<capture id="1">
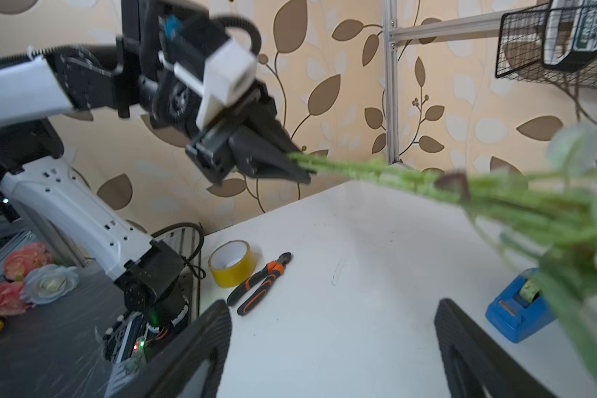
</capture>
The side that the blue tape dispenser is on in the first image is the right.
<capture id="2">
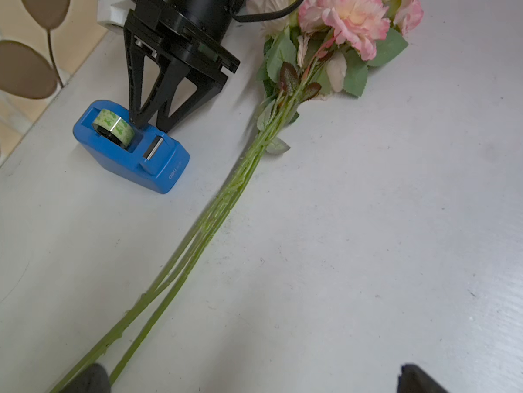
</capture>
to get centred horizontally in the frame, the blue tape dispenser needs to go right.
